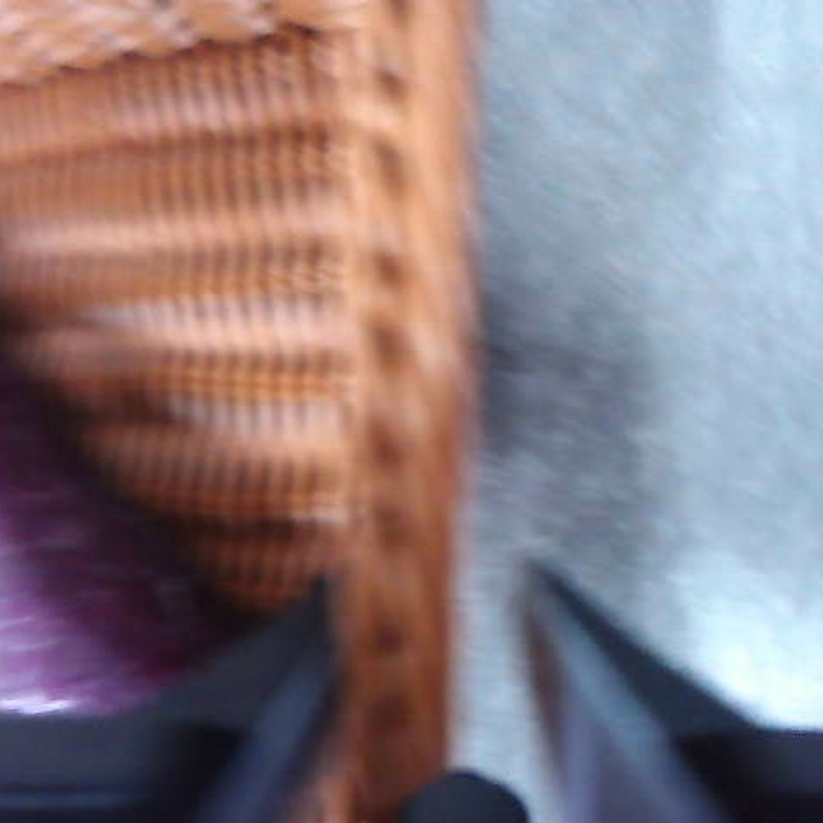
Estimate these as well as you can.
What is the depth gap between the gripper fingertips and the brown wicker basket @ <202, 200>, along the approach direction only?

approx. 5.1 centimeters

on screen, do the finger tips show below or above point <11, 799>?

above

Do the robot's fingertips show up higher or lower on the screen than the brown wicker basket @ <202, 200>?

lower

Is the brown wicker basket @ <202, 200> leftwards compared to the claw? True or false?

true

